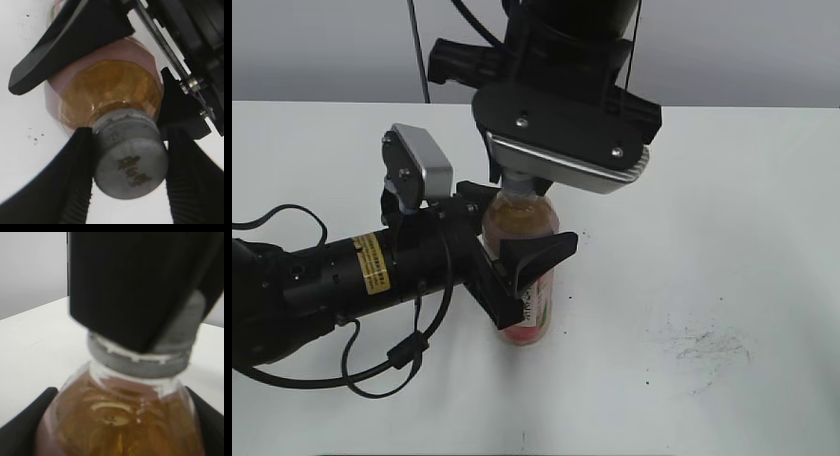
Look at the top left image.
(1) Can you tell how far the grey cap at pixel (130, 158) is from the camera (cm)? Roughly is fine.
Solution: Around 11 centimetres
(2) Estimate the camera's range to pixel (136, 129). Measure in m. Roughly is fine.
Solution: Around 0.11 metres
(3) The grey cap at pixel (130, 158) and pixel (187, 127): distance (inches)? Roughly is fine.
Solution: Around 3 inches
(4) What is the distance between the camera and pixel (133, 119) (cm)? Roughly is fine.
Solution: Around 12 centimetres
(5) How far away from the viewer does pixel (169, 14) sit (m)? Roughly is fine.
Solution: Around 0.12 metres
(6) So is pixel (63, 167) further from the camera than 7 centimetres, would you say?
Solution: Yep
